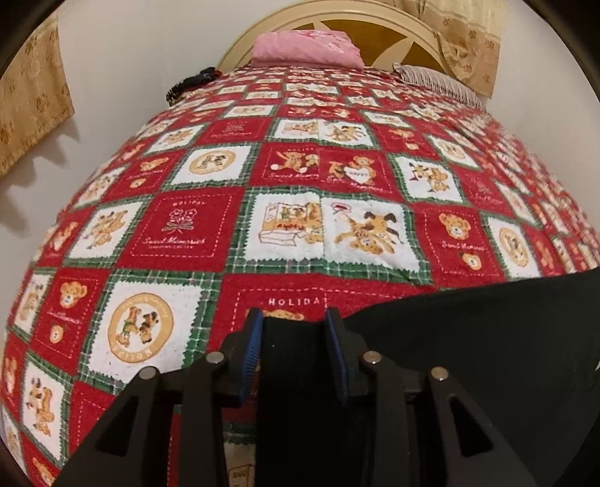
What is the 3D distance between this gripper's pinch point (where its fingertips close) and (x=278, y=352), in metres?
0.033

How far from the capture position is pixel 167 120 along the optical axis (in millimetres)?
340

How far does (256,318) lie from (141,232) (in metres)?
0.131

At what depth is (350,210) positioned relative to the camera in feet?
0.567

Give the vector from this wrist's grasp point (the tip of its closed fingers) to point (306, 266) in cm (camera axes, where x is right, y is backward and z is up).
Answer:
(0.9, -1.2, 2.9)

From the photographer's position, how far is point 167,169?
215 millimetres

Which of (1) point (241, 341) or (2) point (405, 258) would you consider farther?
(2) point (405, 258)

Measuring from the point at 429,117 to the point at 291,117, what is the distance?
308 millimetres

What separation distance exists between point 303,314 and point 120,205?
8.19 inches

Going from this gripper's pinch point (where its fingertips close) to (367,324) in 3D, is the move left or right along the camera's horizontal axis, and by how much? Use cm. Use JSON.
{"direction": "right", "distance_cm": 3.9}

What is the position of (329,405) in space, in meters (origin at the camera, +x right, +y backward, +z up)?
(0.016, -0.086, -0.067)

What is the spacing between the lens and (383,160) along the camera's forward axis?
0.726ft

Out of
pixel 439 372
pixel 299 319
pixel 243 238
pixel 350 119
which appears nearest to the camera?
pixel 439 372

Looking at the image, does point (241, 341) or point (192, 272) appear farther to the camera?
point (192, 272)

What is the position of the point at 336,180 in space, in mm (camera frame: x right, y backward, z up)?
(39, -197, 68)

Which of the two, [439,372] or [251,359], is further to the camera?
[251,359]

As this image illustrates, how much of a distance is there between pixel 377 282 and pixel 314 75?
757 millimetres

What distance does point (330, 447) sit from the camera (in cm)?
7.3

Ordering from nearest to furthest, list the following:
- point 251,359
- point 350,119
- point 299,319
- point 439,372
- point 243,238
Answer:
1. point 439,372
2. point 251,359
3. point 299,319
4. point 243,238
5. point 350,119

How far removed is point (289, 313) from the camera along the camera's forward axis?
124mm

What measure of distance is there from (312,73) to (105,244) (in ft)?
2.774

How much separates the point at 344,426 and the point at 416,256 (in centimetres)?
12.0

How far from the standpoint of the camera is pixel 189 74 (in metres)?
1.018

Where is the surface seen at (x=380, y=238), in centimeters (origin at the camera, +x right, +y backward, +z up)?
(6.2, -15.6, 1.3)

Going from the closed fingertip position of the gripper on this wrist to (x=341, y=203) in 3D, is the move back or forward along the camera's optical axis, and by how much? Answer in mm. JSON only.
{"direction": "forward", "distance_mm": 48}

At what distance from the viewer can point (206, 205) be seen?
0.176 meters

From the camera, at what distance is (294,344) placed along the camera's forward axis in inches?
4.02
